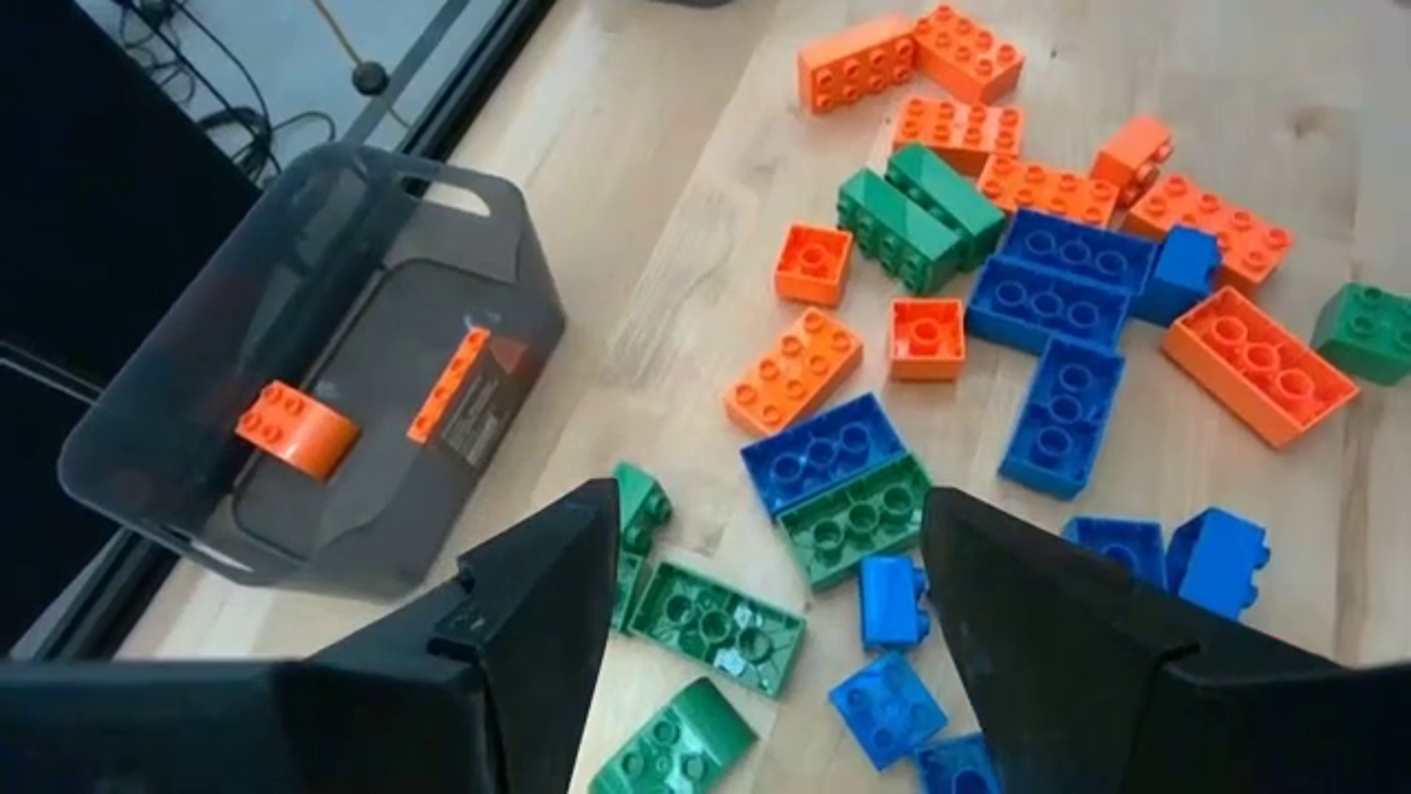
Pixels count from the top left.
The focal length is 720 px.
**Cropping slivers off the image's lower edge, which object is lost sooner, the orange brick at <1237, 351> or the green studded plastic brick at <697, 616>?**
The green studded plastic brick.

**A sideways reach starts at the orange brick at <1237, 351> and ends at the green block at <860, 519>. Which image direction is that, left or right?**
Left.

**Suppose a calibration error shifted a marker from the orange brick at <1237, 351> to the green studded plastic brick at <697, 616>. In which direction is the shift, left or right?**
Left.

